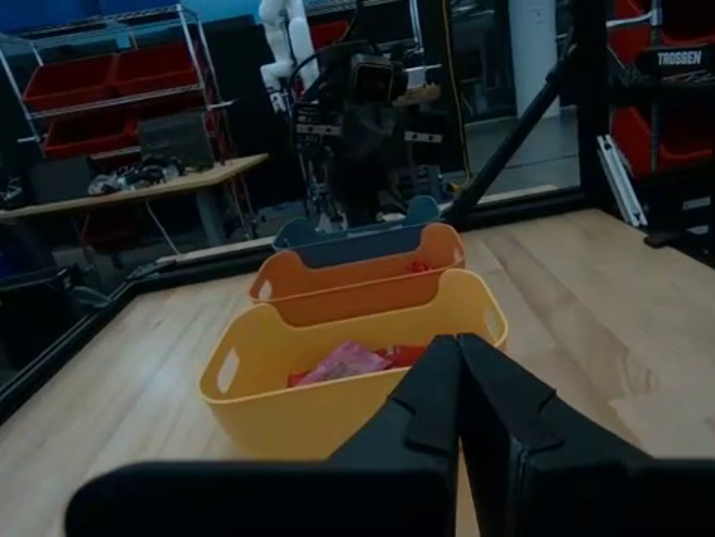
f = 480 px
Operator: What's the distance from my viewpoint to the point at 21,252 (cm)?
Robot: 300 cm
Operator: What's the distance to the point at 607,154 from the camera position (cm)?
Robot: 66 cm
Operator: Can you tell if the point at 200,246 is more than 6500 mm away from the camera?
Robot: No
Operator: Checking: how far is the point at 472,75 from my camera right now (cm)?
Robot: 420 cm
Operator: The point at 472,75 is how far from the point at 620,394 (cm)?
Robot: 435 cm
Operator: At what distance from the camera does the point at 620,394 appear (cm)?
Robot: 33 cm
